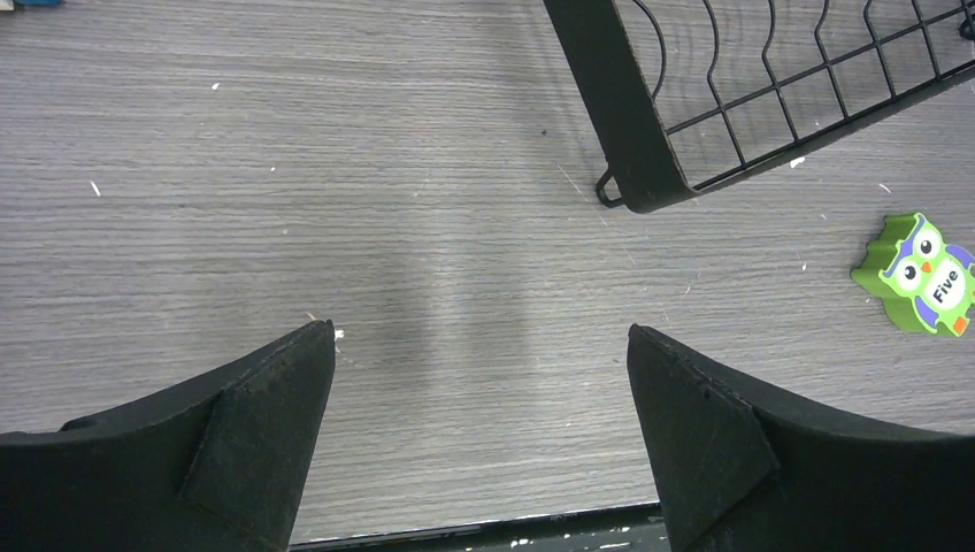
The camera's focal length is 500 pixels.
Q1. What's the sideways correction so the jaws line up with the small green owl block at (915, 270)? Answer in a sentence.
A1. I'd say 25.1 centimeters right.

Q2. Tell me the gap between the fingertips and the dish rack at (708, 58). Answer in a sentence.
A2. I estimate 23.3 centimeters.

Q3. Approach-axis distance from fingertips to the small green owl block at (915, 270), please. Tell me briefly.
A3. Looks like 10.4 centimeters.

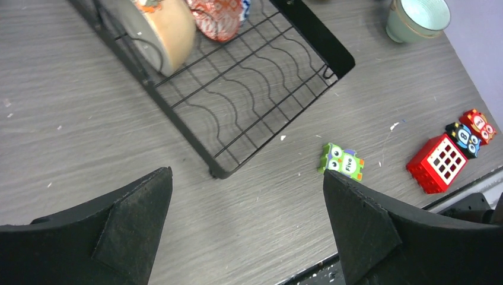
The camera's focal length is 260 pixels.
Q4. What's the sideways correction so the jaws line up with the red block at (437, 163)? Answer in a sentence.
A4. I'd say 32.6 centimeters right.

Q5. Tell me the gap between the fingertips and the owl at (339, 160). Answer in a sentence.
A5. I estimate 29.2 centimeters.

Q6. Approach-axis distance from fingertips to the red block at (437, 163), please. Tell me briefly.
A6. Looks like 17.5 centimeters.

